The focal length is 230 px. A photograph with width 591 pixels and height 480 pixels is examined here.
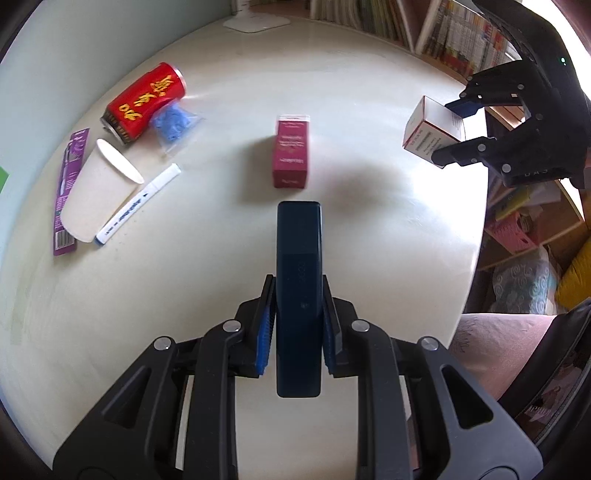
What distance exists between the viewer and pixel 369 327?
0.07 meters

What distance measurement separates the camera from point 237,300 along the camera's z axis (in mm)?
163

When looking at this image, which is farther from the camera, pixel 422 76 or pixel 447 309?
pixel 422 76

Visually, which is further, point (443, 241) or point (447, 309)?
point (443, 241)

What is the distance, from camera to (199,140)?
21.5 cm

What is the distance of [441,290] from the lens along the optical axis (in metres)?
0.17

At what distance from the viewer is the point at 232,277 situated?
0.17m

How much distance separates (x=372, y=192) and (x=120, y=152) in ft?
0.99

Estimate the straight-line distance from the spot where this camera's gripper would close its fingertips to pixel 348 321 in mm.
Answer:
54

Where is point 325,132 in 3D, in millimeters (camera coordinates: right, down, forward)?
(30, -103, 220)

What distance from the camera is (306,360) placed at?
84 millimetres

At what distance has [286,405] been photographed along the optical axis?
0.440 ft

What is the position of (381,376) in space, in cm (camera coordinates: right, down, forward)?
(2.4, 4.1, 5.1)

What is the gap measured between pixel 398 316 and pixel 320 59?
35.9cm

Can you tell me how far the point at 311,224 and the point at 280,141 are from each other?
0.368ft

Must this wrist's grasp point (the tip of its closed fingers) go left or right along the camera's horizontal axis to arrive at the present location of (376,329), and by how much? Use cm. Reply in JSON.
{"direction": "right", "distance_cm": 2.8}

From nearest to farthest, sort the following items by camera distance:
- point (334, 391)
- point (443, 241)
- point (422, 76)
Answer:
point (334, 391) → point (443, 241) → point (422, 76)

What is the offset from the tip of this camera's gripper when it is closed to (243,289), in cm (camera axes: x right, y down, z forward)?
(-4.0, 0.9, 3.5)

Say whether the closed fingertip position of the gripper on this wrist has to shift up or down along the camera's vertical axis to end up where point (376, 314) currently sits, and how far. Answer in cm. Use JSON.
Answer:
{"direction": "down", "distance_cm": 3.0}

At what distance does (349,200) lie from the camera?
0.19 meters

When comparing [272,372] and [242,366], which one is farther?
[272,372]

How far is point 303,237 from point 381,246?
0.11 m

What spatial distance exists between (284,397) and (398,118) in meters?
0.29

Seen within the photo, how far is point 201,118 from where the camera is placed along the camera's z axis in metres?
0.23

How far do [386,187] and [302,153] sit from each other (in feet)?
0.28

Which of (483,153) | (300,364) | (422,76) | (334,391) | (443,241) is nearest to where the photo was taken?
(300,364)

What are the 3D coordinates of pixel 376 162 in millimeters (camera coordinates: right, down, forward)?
(79, -68, 209)
